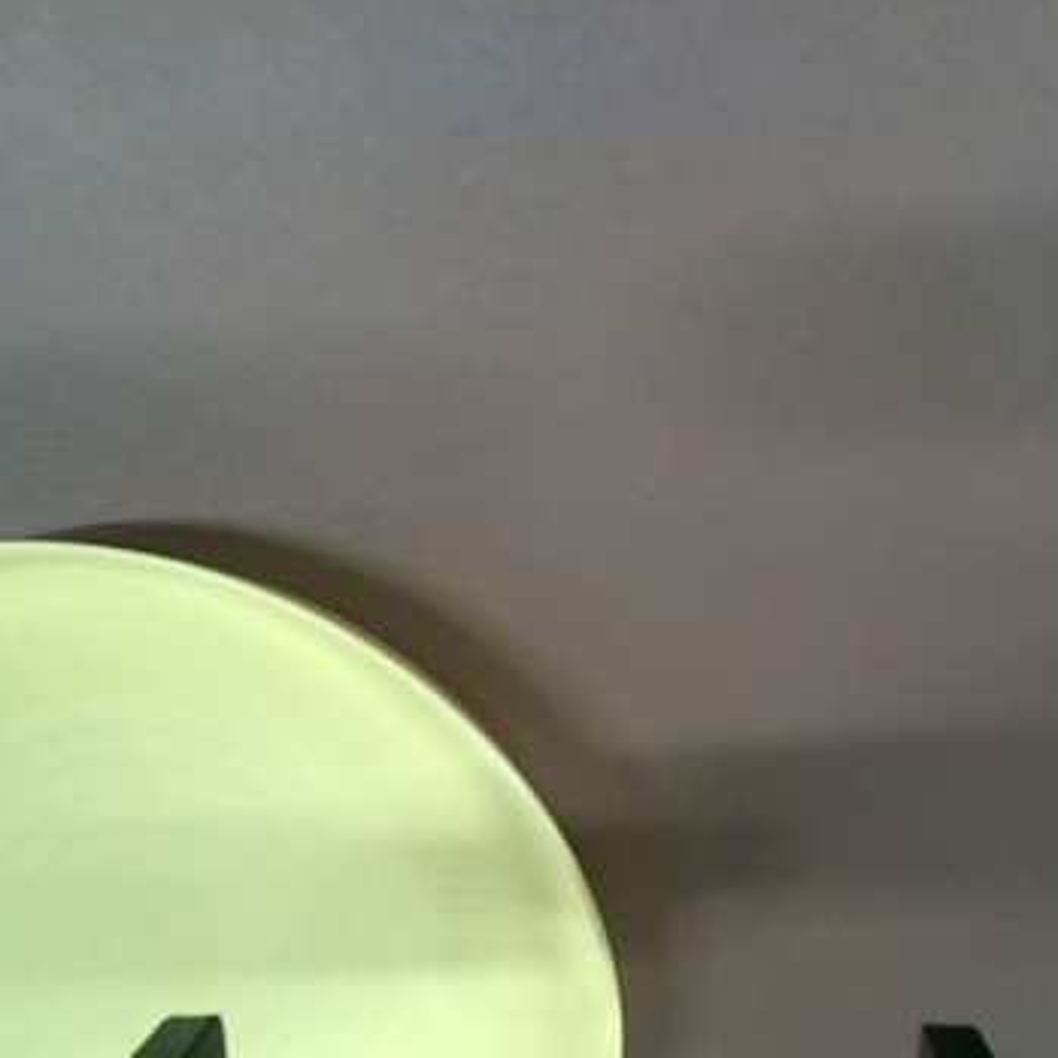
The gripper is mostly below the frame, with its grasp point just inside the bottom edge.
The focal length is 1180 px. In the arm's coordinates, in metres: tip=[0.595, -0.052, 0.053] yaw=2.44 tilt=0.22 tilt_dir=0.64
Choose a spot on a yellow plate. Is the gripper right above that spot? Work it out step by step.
Yellow plate: pixel (31, 801)
Spot straight below the gripper: (616, 845)
Error right in the picture ≈ -0.109 m
Error up in the picture ≈ 0.010 m
Picture right, in the arm's axes = (cos(yaw), sin(yaw)) = (cos(2.44), sin(2.44)) = (-0.764, 0.645)
Picture up, in the arm's axes = (-sin(yaw), cos(yaw)) = (-0.645, -0.764)
Move = error right × picture right + error up × picture up = -0.109 × (-0.764, 0.645) + 0.010 × (-0.645, -0.764) = (0.077, -0.078) m
Target = tip + move = (0.595, -0.052) + (0.077, -0.078) = (0.672, -0.130) m
Distance to move = √(0.077² + (-0.078)²) = 0.110 m
Lined up (within 0.02 m)? 0.110 ≥ 0.02, so no
